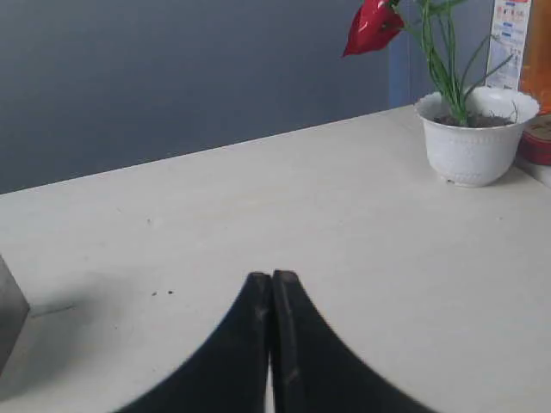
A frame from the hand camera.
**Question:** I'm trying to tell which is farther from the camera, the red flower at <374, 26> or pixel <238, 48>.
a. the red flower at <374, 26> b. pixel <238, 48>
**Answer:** b

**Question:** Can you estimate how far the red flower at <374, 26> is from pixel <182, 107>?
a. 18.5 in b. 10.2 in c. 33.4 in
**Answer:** a

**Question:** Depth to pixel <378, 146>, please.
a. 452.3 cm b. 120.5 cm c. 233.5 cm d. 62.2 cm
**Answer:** d

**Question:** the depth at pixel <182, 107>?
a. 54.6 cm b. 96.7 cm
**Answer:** b

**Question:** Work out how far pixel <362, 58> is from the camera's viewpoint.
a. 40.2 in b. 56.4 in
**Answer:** a

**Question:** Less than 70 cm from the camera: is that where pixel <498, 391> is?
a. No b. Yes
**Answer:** b

